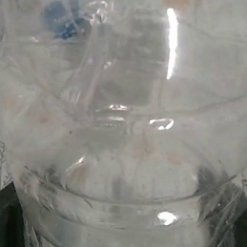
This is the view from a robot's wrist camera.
<question>distance from camera to the spot at pixel (184, 8)?
(A) 34.4 cm
(B) 22.7 cm</question>
<answer>(A)</answer>
<question>At what distance from the camera does the spot at pixel (203, 87) appear?
(A) 33.2 cm
(B) 234.8 cm
(C) 63.7 cm
(D) 122.3 cm</question>
<answer>(A)</answer>
<question>Q: distance between the spot at pixel (184, 8) and the spot at pixel (233, 89)?
(A) 16.6 cm
(B) 8.7 cm
(C) 4.6 cm
(D) 2.4 cm</question>
<answer>(B)</answer>
